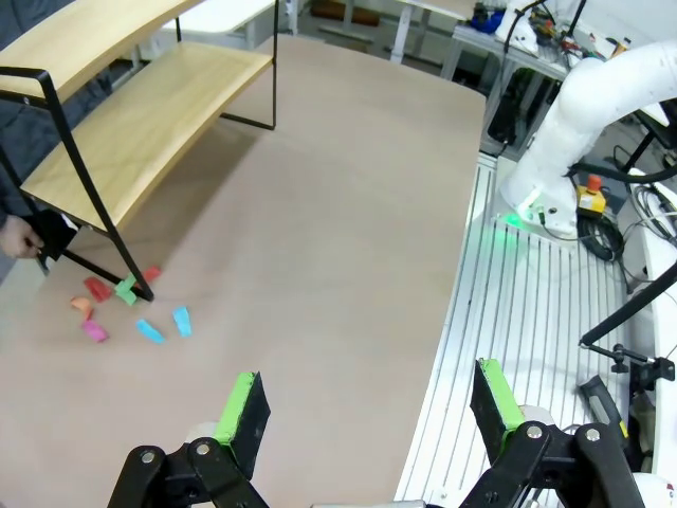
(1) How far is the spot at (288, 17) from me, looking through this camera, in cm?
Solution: 180cm
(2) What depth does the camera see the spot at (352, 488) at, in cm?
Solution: 40cm
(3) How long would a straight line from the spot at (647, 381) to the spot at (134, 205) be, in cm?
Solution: 95cm
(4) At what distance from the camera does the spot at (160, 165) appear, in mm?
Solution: 420mm
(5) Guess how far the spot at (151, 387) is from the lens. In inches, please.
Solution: 17in
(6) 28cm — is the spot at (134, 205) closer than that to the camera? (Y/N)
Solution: N
